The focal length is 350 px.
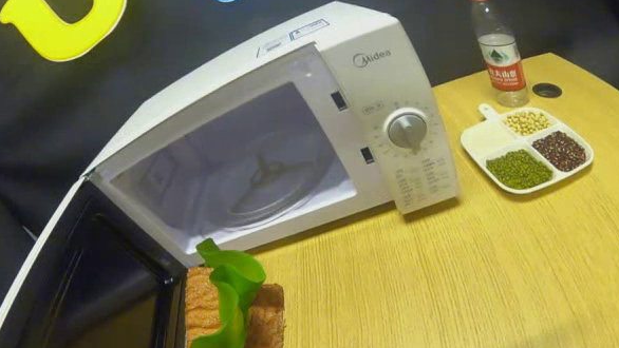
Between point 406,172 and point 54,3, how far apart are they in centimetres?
74.4

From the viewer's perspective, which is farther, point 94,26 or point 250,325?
point 94,26

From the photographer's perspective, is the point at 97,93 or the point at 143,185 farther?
the point at 97,93

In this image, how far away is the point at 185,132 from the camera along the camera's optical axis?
0.337m

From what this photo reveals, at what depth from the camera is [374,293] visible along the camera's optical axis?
0.328 m

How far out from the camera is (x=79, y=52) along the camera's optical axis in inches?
21.62

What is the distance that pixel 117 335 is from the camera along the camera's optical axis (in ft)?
0.815

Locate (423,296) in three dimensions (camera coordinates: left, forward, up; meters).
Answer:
(-0.119, 0.303, -0.129)

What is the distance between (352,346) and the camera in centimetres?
28.2

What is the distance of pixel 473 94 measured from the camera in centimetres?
56.1

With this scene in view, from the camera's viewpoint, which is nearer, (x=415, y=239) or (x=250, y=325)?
(x=250, y=325)

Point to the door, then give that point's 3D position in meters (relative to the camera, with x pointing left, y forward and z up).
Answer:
[71, 320], at (0.198, 0.207, -0.137)

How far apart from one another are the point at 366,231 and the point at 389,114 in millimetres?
172

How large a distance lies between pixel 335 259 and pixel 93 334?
11.06 inches

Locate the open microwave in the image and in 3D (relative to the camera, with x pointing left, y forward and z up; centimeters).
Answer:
[282,151], at (3.8, 49.1, 3.8)

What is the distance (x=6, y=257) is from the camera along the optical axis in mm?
654

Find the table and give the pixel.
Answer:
[493,309]

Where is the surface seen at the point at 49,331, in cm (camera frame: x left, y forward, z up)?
(19.9, 17.7, -13.6)

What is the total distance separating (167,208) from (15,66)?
1.950 feet

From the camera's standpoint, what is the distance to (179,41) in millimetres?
582
